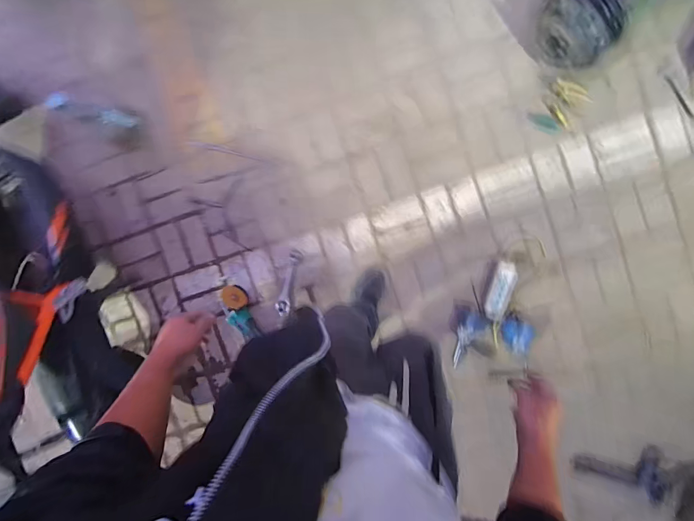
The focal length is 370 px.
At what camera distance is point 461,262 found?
135.4 cm

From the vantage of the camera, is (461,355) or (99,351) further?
(461,355)

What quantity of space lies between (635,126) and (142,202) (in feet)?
5.87

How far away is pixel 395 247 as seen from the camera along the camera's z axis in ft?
4.53

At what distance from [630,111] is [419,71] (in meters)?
0.75

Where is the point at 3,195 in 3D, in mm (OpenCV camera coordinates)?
(-997, -187, 1088)

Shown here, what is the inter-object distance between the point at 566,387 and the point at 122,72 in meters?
1.96

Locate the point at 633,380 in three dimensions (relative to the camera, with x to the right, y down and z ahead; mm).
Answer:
(1037, 433, 1355)

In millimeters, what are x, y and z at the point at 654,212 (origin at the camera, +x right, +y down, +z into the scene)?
(1094, -171, 1331)

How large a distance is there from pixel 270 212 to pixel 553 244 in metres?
1.04

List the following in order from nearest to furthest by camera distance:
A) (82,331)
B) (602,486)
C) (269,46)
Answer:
(82,331), (269,46), (602,486)

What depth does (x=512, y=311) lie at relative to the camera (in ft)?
4.32

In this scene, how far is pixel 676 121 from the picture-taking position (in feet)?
4.31

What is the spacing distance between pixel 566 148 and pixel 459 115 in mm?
394

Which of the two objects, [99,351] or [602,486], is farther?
[602,486]

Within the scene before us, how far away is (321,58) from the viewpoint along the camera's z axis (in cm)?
128.7

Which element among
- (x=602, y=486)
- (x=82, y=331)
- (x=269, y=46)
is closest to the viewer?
(x=82, y=331)

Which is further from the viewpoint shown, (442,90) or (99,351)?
(442,90)

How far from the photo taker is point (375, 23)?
1.27 m

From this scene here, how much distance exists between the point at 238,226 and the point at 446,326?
84.9cm

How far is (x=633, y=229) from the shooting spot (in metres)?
1.33

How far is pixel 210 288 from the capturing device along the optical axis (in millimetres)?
1406

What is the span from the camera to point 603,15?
103.5cm
